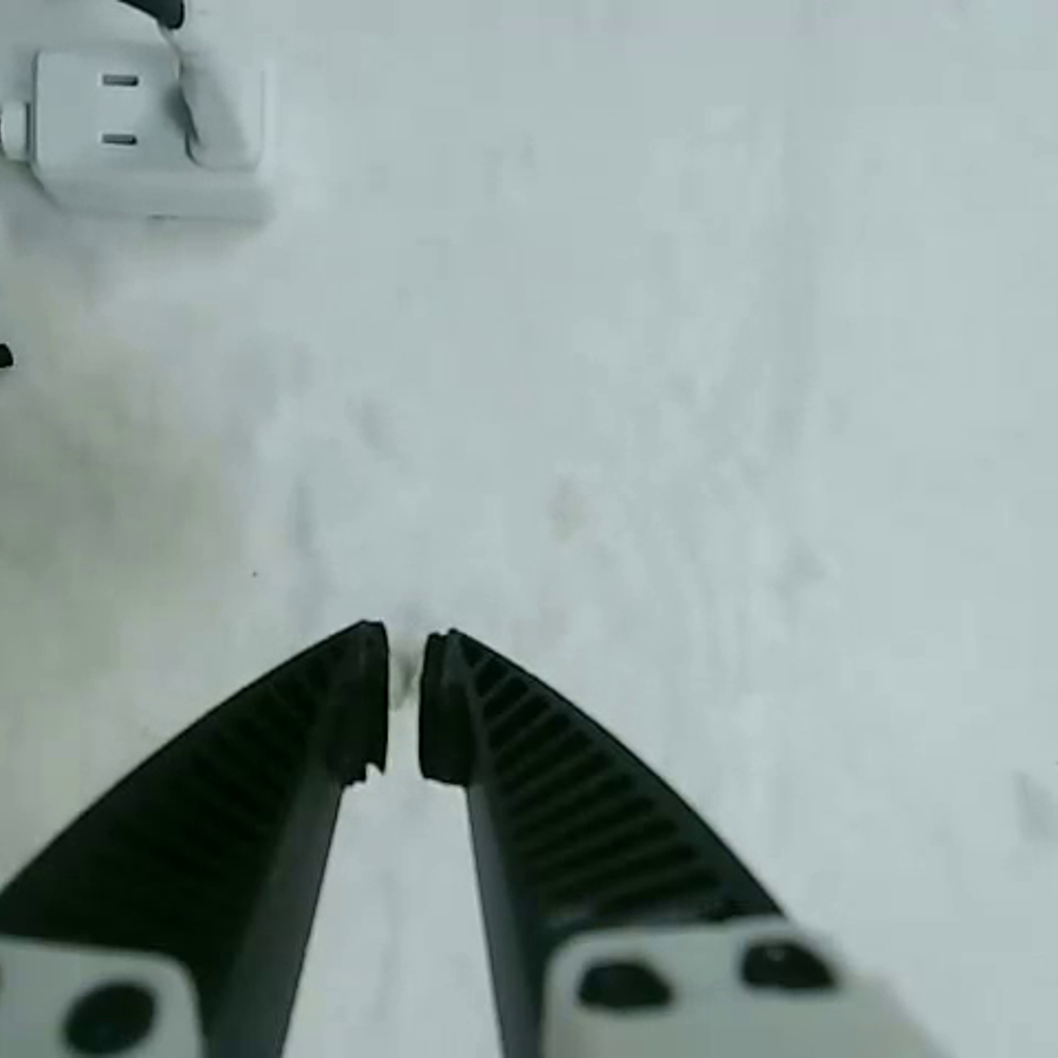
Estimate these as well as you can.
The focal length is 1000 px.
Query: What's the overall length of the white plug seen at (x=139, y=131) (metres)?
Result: 0.056
